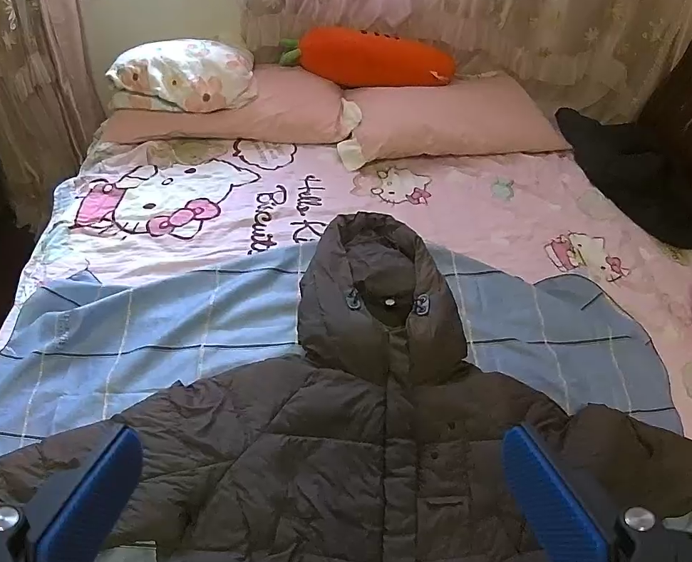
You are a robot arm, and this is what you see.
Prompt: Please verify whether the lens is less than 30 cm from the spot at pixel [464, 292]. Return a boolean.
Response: false

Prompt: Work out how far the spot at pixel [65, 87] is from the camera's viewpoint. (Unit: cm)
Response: I'd estimate 116.3 cm.

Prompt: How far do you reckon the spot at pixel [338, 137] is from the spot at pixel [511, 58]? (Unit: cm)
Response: It comes to 71.3 cm.

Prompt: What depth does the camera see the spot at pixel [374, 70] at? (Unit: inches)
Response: Roughly 46.6 in from the viewpoint.

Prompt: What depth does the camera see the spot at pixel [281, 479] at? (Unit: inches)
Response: 20.6 in, roughly.

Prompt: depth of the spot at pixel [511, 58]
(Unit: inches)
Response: About 50.2 in.

